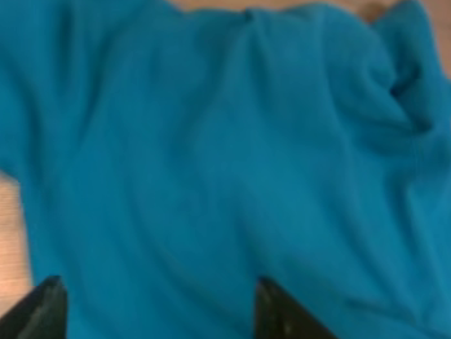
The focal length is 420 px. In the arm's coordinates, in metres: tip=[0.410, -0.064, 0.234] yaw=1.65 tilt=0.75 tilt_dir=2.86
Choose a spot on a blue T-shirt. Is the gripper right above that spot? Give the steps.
Blue T-shirt: at (224, 145)
Where the gripper would land: (63, 260)
Offset right in the picture ≈ 0.138 m
Offset up in the picture ≈ 0.101 m
Picture right, in the arm's axes = (cos(yaw), sin(yaw)) = (cos(1.65), sin(1.65)) = (-0.079, 0.997)
Picture up, in the arm's axes = (-sin(yaw), cos(yaw)) = (-0.997, -0.079)
Move = offset right * picture right + offset up * picture up = 0.138 * (-0.079, 0.997) + 0.101 * (-0.997, -0.079) = (-0.112, 0.130) m
Goal = tip + move = (0.410, -0.064) + (-0.112, 0.130) = (0.298, 0.066) m
Length of the move = sqrt((-0.112)^2 + 0.130^2) = 0.172 m
Lined up (within 0.02 m)? 0.172 >= 0.02, so no
